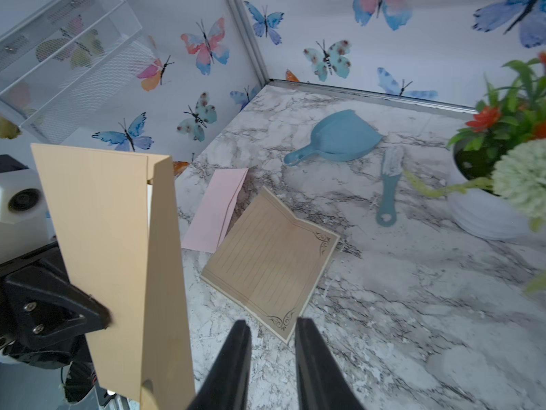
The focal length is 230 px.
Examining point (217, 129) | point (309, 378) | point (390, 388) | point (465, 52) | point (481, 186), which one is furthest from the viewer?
point (217, 129)

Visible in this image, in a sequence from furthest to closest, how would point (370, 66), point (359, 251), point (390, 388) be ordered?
point (370, 66) > point (359, 251) > point (390, 388)

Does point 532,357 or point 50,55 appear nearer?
point 532,357

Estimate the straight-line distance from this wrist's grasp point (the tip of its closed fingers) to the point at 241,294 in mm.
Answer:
326

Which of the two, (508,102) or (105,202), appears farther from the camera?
(508,102)

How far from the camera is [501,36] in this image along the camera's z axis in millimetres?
374

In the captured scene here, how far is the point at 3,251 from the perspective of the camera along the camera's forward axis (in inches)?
6.66

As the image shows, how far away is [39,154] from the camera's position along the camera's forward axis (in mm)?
133

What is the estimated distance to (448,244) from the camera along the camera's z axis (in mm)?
348

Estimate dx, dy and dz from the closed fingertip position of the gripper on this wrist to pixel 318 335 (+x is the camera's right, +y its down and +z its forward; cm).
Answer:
(1.9, -0.6, -1.1)

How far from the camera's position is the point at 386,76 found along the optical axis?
1.781ft

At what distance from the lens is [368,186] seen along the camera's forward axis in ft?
1.456

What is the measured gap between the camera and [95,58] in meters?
0.501

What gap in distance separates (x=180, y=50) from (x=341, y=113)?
0.477 meters

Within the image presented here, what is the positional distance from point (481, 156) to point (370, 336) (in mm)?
258

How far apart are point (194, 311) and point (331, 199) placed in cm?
33.3

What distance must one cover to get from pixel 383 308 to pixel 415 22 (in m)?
0.480

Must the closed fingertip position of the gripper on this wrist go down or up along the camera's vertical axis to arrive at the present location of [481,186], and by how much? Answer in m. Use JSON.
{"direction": "up", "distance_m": 0.068}

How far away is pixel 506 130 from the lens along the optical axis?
24.9 cm

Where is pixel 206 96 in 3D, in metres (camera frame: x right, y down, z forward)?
(-0.215, -0.327, 0.732)

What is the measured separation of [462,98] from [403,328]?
43.9cm

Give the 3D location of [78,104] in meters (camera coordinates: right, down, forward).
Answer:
(-0.356, -0.171, 0.407)

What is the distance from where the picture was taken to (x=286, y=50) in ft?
2.253

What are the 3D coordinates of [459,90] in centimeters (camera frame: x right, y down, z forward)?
(36.9, -21.3, 46.5)

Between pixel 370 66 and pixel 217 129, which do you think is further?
pixel 217 129

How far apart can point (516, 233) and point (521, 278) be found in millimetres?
61

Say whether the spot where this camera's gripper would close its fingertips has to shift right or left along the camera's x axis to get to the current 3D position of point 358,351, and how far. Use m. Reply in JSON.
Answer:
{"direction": "right", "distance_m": 0.118}
